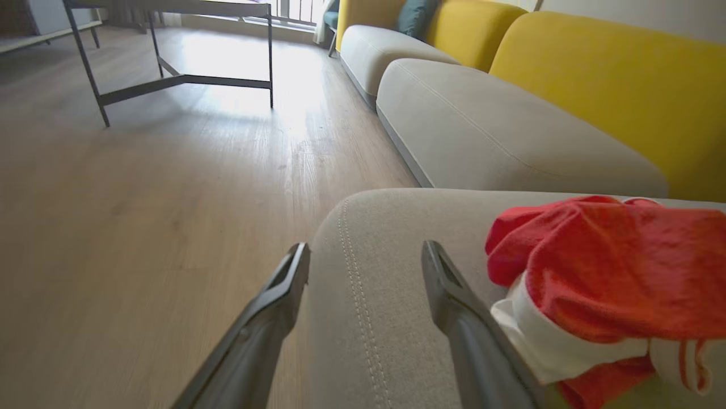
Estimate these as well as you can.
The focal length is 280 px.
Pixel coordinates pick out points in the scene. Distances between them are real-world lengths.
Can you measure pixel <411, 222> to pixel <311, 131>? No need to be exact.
About 105cm.
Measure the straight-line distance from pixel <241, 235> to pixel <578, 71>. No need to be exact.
About 123cm.
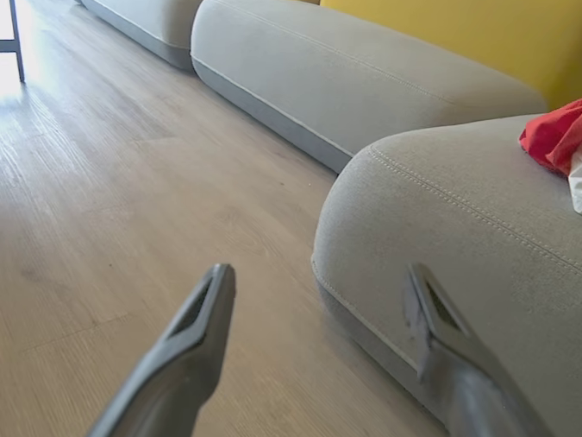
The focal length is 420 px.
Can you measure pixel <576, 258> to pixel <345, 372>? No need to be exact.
About 37cm.
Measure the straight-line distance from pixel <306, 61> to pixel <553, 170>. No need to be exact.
About 79cm.
